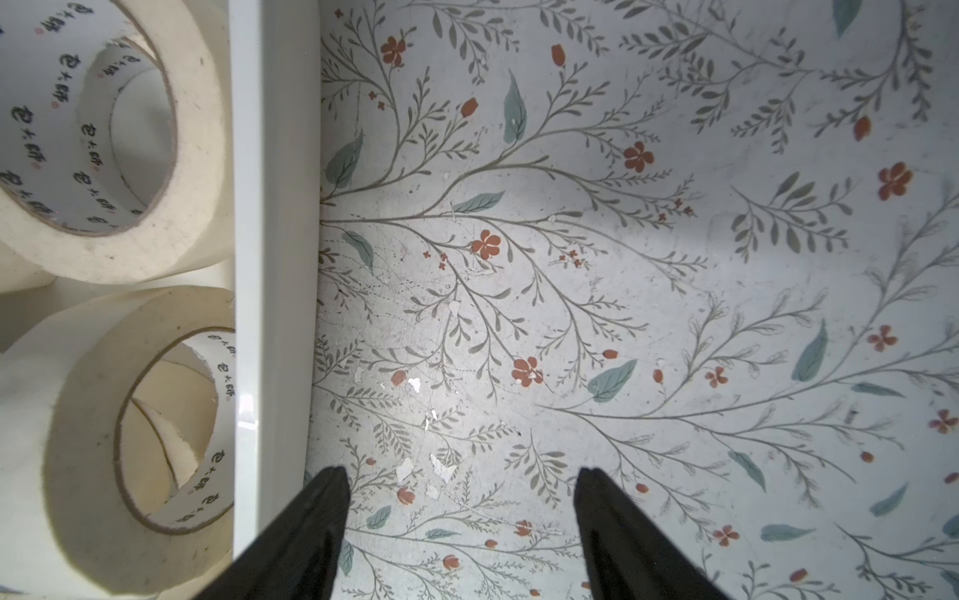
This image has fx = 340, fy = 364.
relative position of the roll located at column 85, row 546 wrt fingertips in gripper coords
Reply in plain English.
4.7 inches to the left, 1.0 inches down and 0.1 inches back to reach the roll located at column 85, row 546.

